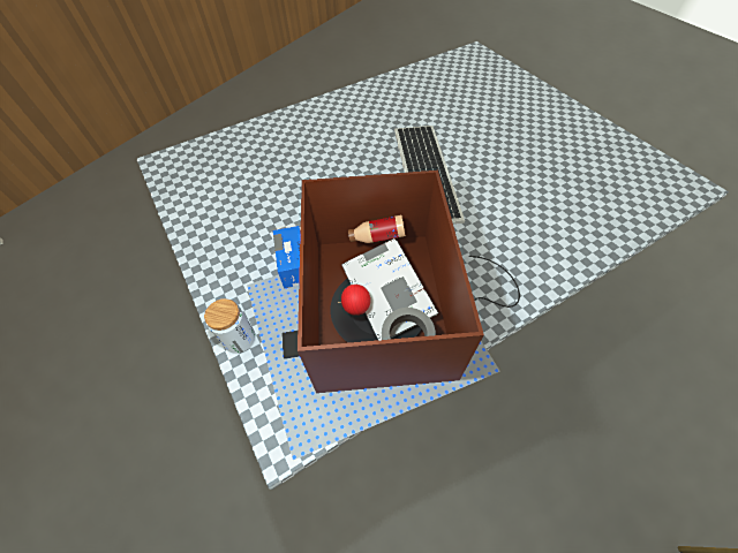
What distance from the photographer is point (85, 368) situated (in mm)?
1777

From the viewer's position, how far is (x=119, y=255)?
2.16 m

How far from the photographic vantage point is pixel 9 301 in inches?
78.57

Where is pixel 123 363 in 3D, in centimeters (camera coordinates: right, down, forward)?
(-116.3, 41.3, 178.6)

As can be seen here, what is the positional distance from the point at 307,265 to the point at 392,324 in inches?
8.36

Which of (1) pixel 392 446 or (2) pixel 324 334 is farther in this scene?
(1) pixel 392 446

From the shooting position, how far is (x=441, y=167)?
44.85 inches

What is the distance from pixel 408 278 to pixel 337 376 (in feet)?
0.91

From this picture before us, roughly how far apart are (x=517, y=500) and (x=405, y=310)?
114.5 centimetres

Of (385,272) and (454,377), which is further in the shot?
(385,272)

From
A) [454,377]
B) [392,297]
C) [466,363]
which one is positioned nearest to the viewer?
[466,363]

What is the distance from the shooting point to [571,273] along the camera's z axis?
3.063 ft

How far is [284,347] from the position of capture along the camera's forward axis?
827mm

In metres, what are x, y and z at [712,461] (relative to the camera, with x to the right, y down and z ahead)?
(1.370, 0.739, 1.503)

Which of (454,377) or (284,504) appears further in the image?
(284,504)

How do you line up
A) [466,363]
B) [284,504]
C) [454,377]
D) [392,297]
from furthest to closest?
[284,504]
[392,297]
[454,377]
[466,363]

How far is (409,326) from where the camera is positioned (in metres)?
0.81

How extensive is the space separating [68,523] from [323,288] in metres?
1.47

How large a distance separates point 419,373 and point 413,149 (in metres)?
0.75

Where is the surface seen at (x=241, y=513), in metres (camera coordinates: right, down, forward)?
(-0.486, 0.904, 1.436)

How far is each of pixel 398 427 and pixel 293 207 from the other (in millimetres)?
1045

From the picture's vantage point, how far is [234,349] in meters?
0.81

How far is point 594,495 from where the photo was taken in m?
1.45
